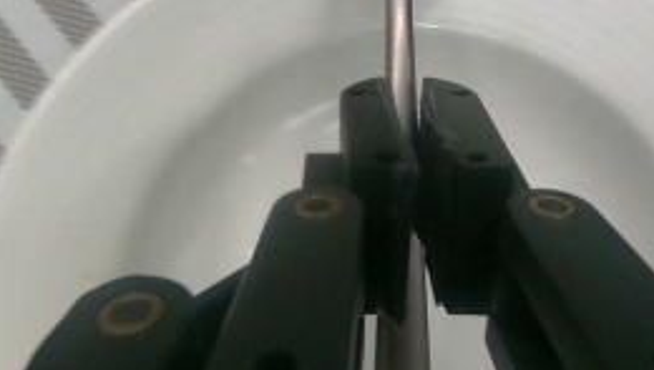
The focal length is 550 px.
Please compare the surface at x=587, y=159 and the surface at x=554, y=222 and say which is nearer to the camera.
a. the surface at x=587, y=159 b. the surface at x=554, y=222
b

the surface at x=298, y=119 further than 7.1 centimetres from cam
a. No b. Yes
b

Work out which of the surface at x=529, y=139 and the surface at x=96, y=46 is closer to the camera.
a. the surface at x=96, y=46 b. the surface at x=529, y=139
a

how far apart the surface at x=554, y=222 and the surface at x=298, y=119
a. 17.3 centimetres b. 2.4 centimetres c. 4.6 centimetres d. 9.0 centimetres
d

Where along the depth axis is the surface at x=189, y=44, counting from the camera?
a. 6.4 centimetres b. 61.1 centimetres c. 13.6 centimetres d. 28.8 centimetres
c

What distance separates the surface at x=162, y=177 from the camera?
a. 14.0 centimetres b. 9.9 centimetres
a

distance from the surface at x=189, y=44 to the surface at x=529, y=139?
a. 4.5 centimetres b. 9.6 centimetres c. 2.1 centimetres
b

